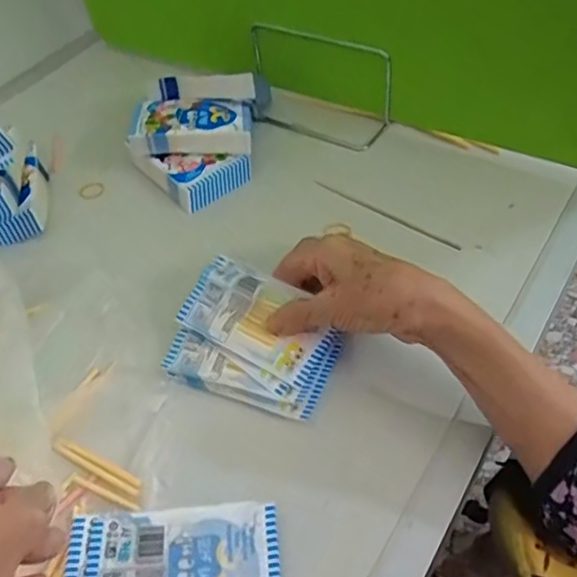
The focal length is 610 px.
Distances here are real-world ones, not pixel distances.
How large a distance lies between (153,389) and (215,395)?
0.04 meters

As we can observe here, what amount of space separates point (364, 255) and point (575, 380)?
74.6 cm

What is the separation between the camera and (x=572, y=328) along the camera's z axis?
1.04 metres

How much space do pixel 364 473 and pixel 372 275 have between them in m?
0.12

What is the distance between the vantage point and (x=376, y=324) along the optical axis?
355 millimetres

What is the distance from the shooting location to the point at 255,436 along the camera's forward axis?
389mm

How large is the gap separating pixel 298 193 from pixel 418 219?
4.26 inches

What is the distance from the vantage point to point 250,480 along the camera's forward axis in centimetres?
37.0

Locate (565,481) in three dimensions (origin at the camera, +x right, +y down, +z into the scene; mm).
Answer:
(146, 102, 324)

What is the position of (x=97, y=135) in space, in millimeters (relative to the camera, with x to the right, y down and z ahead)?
(-194, -156, 625)

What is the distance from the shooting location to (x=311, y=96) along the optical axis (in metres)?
0.61

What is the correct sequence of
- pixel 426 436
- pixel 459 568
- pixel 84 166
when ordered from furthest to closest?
pixel 459 568, pixel 84 166, pixel 426 436

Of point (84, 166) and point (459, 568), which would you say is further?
point (459, 568)

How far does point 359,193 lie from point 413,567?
0.998 feet

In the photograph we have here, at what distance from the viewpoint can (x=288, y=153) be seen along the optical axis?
56.8 cm

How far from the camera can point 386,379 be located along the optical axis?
0.41 metres

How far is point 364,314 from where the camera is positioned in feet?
1.16

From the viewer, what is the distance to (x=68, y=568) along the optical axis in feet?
1.10

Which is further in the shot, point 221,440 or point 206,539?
point 221,440

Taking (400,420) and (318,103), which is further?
(318,103)

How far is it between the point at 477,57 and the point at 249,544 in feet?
1.37

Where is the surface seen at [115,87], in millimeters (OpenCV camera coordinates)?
(-194, -225, 687)

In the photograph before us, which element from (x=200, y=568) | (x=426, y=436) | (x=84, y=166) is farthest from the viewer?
(x=84, y=166)
